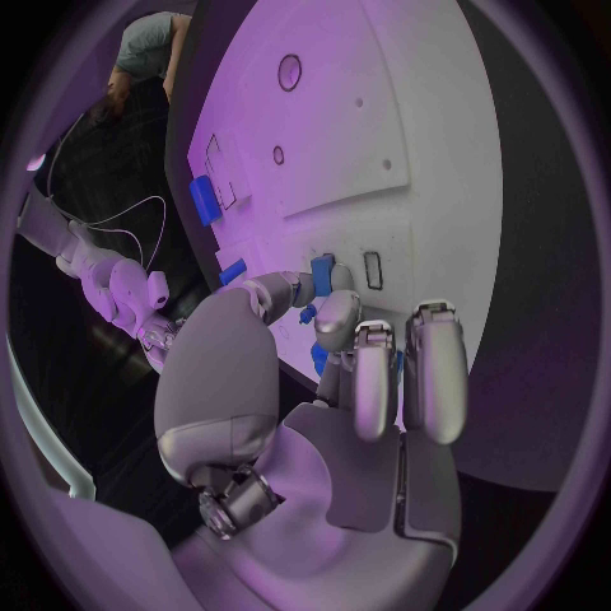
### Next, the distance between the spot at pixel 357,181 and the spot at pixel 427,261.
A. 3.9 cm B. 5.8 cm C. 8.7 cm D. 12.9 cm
B

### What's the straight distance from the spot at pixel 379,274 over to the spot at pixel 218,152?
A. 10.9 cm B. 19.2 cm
B

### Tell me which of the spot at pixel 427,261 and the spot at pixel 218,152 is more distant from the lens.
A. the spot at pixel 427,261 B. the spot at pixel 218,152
B

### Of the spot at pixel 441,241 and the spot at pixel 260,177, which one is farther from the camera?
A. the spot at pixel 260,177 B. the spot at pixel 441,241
A

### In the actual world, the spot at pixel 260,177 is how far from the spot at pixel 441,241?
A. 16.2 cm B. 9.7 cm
A

